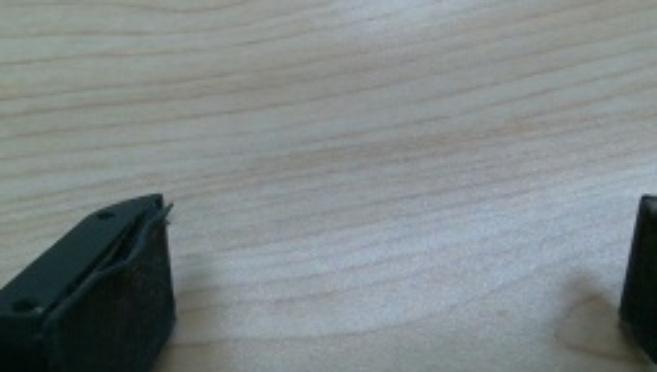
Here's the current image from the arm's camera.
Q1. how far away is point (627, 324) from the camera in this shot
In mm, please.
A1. The z-distance from the camera to point (627, 324) is 98 millimeters.

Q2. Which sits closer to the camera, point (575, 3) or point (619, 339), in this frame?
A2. Of point (575, 3) and point (619, 339), the camera is closer to point (619, 339).

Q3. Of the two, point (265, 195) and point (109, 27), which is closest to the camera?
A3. Of point (109, 27) and point (265, 195), the one nearer the lens is point (265, 195).

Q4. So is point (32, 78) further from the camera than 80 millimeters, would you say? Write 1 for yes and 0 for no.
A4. 1

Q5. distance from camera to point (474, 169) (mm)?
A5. Point (474, 169) sits 136 millimeters from the camera.

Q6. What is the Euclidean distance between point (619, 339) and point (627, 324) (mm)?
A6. The vector from point (619, 339) to point (627, 324) has a length of 4 millimeters.

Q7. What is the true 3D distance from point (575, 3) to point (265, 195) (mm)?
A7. Point (265, 195) lies at a distance from point (575, 3) of about 102 millimeters.

